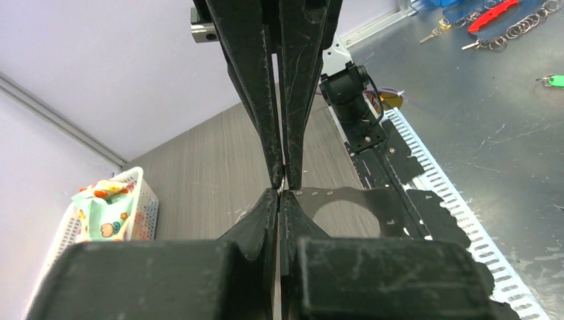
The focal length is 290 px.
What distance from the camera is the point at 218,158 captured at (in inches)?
30.35

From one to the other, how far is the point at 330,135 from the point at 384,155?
0.449ft

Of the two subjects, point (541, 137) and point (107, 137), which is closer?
point (541, 137)

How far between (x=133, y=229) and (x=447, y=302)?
26.75 inches

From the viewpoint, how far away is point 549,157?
0.415 meters

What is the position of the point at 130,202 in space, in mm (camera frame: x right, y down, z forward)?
(-346, 92, 654)

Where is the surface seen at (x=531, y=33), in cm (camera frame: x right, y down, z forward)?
(48.1, -24.8, 54.9)

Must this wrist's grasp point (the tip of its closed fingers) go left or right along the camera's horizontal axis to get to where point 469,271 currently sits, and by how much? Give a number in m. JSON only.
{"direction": "right", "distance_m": 0.024}

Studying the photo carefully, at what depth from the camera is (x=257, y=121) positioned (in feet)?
0.398

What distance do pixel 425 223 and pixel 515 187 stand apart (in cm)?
13.4

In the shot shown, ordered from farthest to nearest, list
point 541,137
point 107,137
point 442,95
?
1. point 107,137
2. point 442,95
3. point 541,137

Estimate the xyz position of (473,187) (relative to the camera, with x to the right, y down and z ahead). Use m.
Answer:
(0.296, 0.040, 0.439)

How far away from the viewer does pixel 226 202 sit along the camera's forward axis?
0.663 metres

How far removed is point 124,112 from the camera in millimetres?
877

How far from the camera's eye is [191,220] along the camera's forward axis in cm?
68.0

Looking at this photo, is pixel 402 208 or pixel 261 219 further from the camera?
pixel 402 208

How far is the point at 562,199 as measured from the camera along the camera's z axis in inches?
14.98

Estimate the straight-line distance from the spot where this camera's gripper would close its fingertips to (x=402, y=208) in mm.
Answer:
385

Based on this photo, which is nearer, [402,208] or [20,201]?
[402,208]

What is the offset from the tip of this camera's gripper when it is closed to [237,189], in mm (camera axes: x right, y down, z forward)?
(-102, 45, 522)

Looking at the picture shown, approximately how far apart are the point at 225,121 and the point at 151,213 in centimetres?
33.0

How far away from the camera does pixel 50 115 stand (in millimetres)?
825

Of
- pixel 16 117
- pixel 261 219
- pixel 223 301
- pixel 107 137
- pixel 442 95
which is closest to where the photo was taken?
pixel 223 301

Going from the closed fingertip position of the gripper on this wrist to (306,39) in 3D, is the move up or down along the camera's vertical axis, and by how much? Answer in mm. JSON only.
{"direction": "up", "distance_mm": 63}

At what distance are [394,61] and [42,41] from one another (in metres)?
0.863

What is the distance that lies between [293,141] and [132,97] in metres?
0.867

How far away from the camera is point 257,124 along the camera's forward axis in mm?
123
